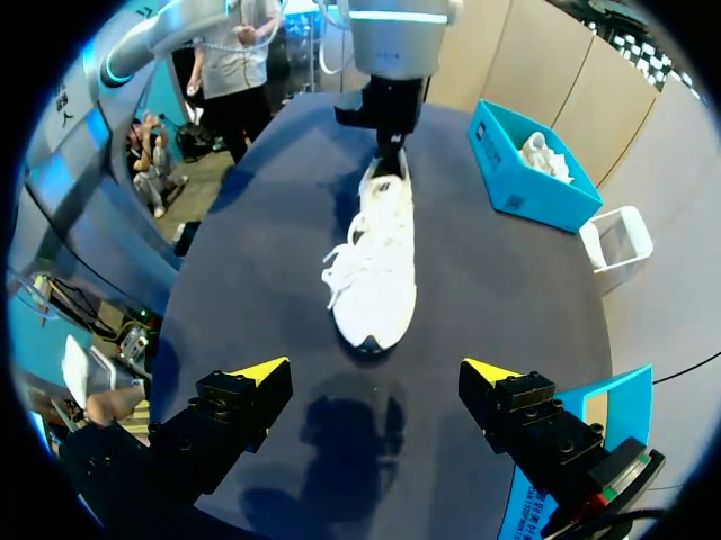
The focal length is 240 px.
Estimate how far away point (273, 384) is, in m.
0.095
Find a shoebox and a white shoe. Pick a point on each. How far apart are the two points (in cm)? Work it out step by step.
Shoebox: at (524, 191), depth ≈ 41.6 cm
White shoe: at (368, 278), depth ≈ 25.2 cm
Gap across the image ≈ 37.5 cm
Depth gap = 41.6 − 25.2 = 16.4 cm
Total distance = √(gap across the image² + depth gap²) = √(37.5² + 16.4²) = 40.9 cm
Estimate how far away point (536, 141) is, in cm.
51.8
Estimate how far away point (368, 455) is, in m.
0.259
